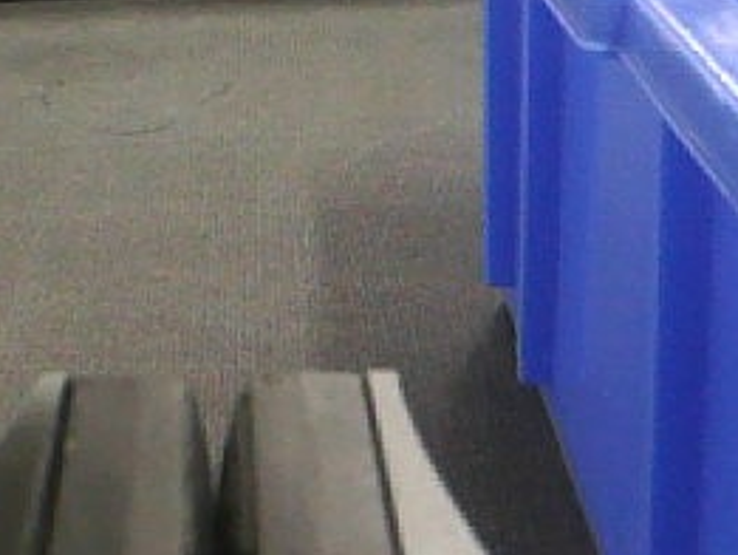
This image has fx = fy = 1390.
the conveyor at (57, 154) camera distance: 0.663 metres
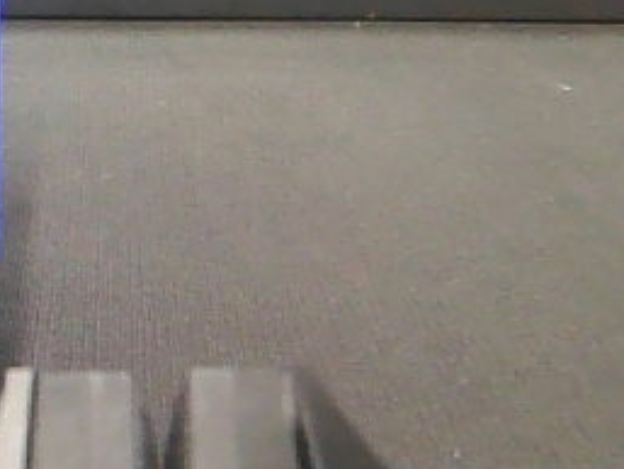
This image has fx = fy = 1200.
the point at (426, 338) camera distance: 0.503 metres
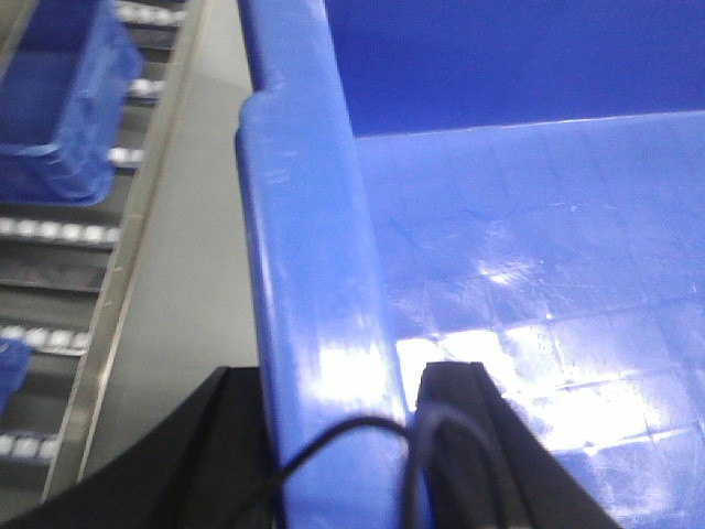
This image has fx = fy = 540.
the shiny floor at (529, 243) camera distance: 0.297 metres
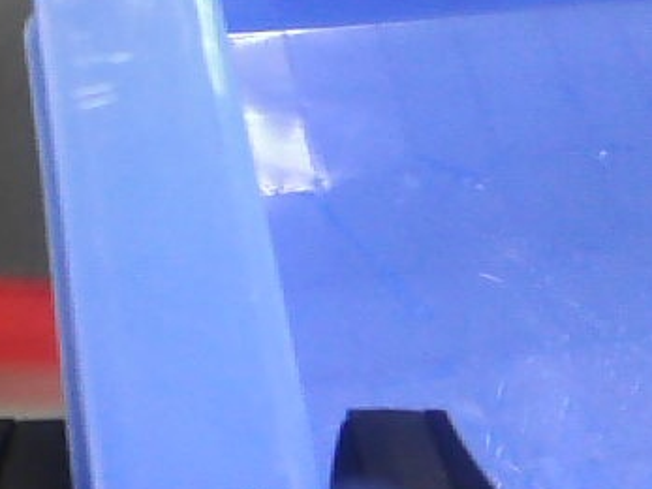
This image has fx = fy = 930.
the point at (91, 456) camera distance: 0.090 metres
